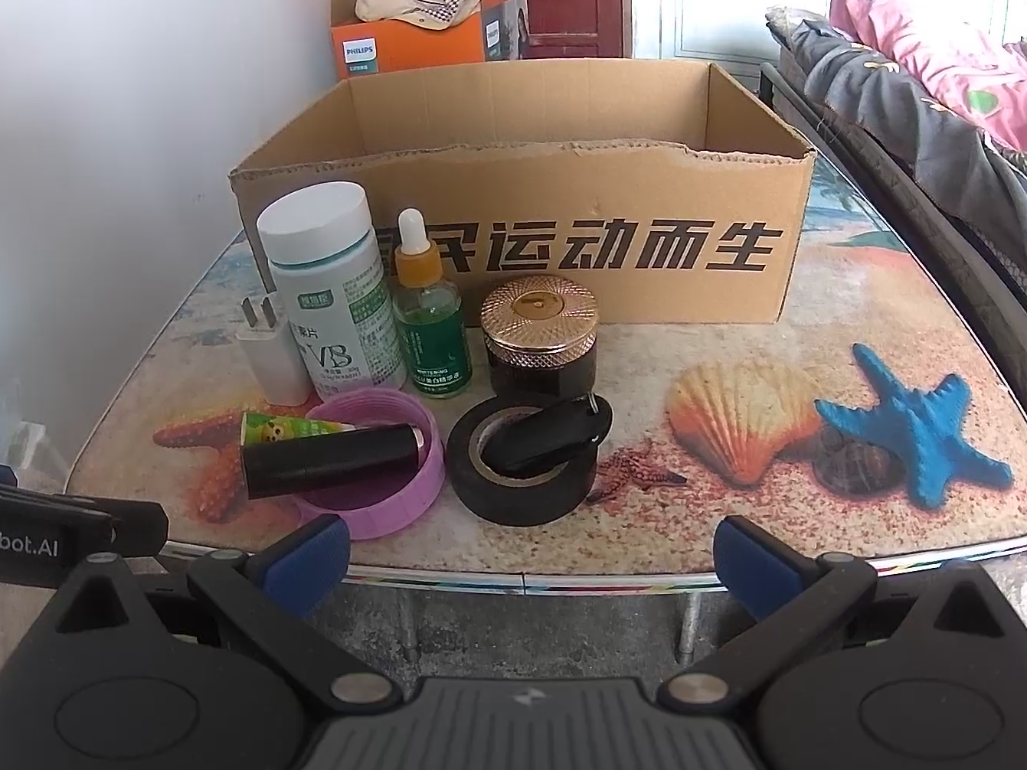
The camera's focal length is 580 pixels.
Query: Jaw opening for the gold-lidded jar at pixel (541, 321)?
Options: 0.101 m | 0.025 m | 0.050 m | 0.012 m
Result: 0.050 m
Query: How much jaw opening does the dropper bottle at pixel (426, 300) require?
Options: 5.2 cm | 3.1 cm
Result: 3.1 cm
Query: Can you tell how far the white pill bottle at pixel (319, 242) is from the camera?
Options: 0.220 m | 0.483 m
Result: 0.220 m
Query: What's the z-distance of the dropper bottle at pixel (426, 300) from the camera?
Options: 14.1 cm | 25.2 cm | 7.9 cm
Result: 25.2 cm
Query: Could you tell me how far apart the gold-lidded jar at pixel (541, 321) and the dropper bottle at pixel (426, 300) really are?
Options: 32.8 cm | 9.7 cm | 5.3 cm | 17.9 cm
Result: 5.3 cm
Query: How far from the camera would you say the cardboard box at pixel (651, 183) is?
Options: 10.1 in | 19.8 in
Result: 10.1 in
